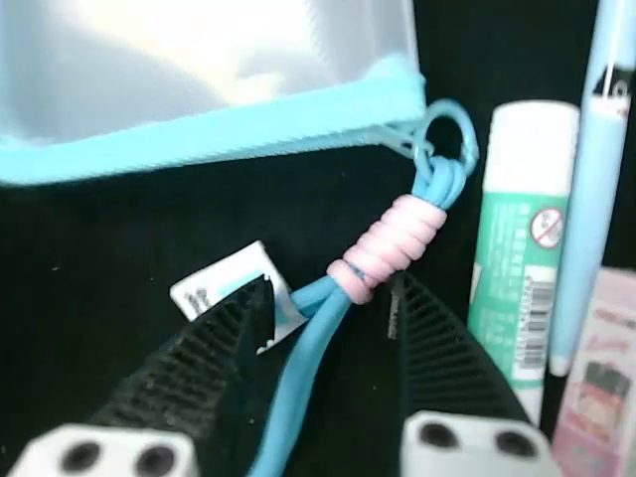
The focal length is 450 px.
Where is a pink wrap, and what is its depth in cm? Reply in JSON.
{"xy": [393, 244], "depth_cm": 12.9}
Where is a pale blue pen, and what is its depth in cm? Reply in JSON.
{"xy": [596, 149], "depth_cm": 11.8}
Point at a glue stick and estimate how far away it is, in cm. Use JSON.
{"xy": [522, 248], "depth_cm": 11.7}
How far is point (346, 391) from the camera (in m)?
0.140
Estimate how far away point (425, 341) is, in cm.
10.3
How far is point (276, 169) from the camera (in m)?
0.140
